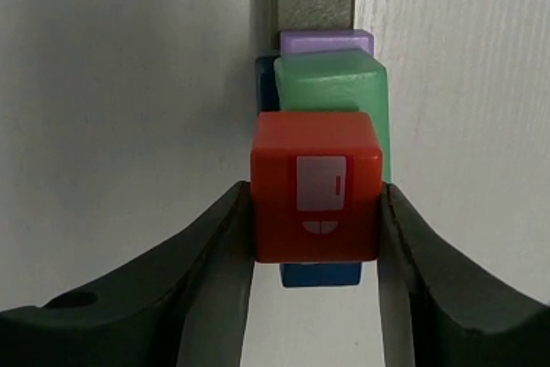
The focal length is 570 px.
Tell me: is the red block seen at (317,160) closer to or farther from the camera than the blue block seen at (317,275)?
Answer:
closer
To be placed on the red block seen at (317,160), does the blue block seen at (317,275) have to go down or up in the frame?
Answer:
up
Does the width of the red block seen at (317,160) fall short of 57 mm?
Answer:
Yep.
